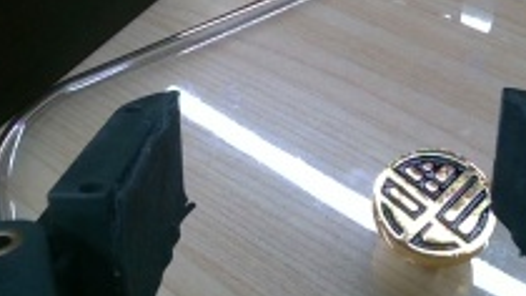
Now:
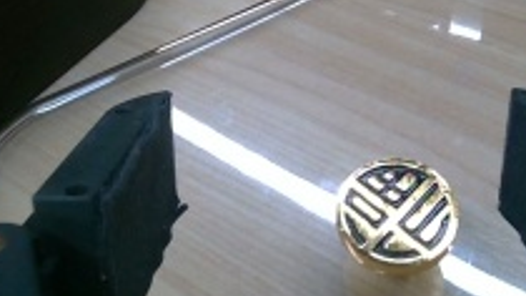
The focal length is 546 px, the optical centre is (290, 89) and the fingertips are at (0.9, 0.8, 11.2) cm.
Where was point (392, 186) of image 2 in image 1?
[430, 177]
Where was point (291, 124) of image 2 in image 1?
[322, 111]
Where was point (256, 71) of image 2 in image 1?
[285, 56]
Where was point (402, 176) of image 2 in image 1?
[439, 168]
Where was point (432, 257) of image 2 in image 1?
[471, 249]
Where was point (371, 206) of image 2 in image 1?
[409, 197]
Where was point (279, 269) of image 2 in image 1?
[309, 256]
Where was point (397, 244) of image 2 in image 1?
[435, 236]
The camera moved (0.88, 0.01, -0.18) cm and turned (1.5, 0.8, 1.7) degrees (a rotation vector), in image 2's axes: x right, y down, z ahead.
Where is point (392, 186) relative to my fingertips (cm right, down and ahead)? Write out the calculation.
Same point in image 1: (430, 177)
Lens distortion: small
With the camera's turn undone = (430, 177) rotated by (-1.5, -0.8, -1.7) degrees = (425, 187)
Disparity in x = 425 - 392 = 33 px
Pixels from centre = 425 - 290 = 135 px
Depth = (focal length · move right - pixels from centre · move ahead) / disparity = (546 · 0.88 - 135 · (-0.18)) / 33 = (480.48 - (-24.3)) / 33 = 504.78 / 33 = 15.3 cm
Right of the camera = (x - centre x) · depth / focal length = (392 - 290) · 15.3 / 546 = 2.9 cm
Down from the camera = (y - centre y) · depth / focal length = (186 - 89) · 15.3 / 546 = 2.7 cm
From the fingertips = (right, down, depth) - fingertips = (2.9, 2.7, 15.3) - (0.9, 0.8, 11.2) = (2.0, 1.9, 4.1) cm
Is that point where the fingertips would close? no
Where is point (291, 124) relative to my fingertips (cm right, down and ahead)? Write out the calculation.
Same point in image 1: (322, 111)
Lens distortion: small
With the camera's turn undone = (322, 111) rotated by (-1.5, -0.8, -1.7) degrees = (315, 124)
Disparity in x = 315 - 291 = 24 px
Pixels from centre = 315 - 290 = 25 px
Depth = (focal length · move right - pixels from centre · move ahead) / disparity = (546 · 0.88 - 25 · (-0.18)) / 24 = (480.48 - (-4.5)) / 24 = 484.98 / 24 = 20.2 cm
Right of the camera = (x - centre x) · depth / focal length = (291 - 290) · 20.2 / 546 = 0.0 cm
Down from the camera = (y - centre y) · depth / focal length = (124 - 89) · 20.2 / 546 = 1.3 cm
From the fingertips = (right, down, depth) - fingertips = (0.0, 1.3, 20.2) - (0.9, 0.8, 11.2) = (-0.9, 0.5, 9.0) cm
Is that point where the fingertips would close? no
